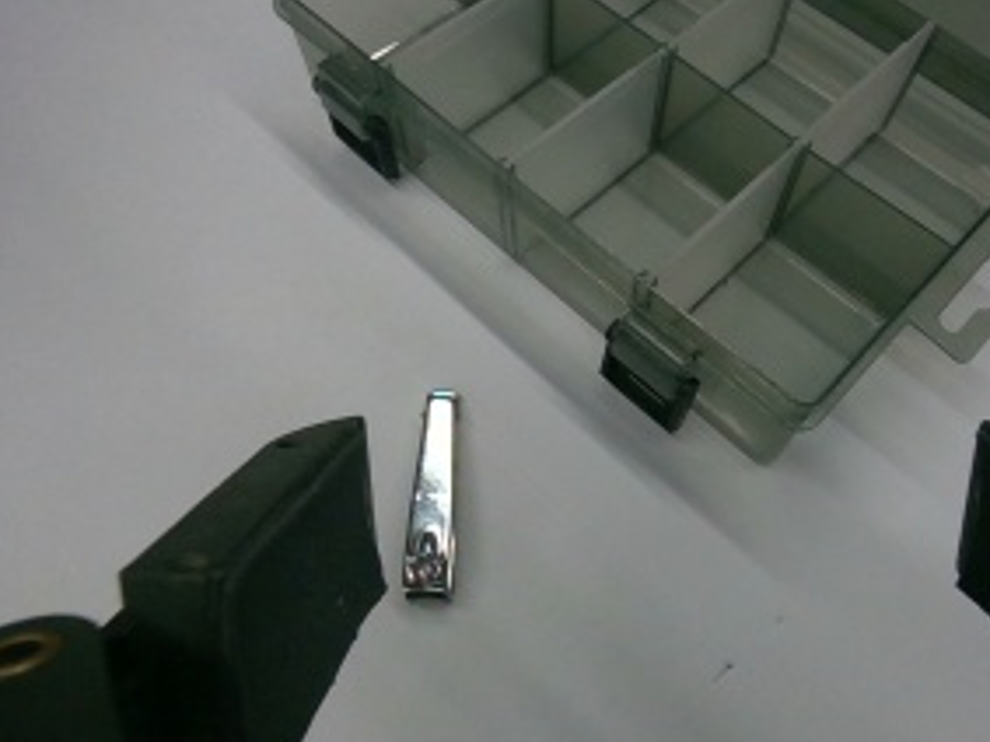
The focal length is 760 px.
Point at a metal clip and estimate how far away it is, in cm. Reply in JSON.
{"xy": [428, 561], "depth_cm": 18.3}
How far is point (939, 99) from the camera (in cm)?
25.0
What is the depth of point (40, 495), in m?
0.19
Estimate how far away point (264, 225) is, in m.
0.23
